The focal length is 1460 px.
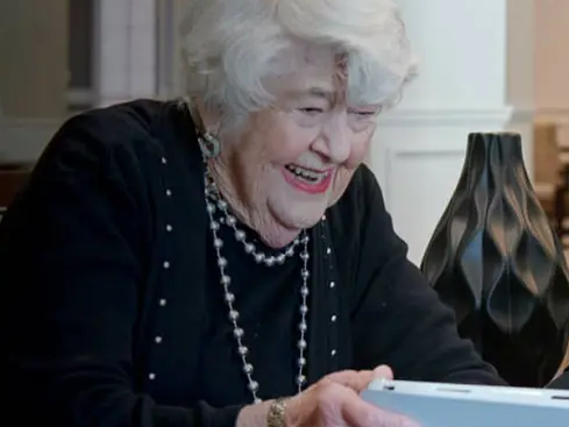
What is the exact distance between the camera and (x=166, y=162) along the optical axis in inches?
62.1

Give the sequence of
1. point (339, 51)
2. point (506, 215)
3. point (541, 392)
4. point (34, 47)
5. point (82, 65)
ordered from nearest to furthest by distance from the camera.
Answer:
point (541, 392)
point (339, 51)
point (506, 215)
point (34, 47)
point (82, 65)

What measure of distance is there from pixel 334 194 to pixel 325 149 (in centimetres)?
8

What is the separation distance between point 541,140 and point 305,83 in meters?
7.22

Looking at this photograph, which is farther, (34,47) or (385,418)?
(34,47)

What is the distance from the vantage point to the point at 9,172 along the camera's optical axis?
4.20 meters

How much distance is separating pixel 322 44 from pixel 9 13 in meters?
4.38

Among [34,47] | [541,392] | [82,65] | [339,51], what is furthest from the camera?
[82,65]

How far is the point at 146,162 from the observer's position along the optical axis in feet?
5.11

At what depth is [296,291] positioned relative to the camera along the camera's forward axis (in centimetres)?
165

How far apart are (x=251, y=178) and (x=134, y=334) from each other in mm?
207

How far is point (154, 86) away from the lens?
12.6 m

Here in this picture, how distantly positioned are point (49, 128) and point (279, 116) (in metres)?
4.34

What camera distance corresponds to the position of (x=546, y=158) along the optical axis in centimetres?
850

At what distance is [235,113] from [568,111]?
9851mm

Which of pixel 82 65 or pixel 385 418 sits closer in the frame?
pixel 385 418

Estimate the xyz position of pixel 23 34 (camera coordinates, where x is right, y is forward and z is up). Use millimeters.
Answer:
(-994, 5745, 687)

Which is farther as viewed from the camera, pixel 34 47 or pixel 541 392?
pixel 34 47

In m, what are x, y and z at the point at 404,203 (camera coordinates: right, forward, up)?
(0.37, 4.45, 0.03)

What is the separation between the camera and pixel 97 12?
1241 cm

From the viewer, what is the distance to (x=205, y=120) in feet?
5.29

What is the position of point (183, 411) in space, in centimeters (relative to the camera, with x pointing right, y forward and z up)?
(-10, 144, -19)

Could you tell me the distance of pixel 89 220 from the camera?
150cm
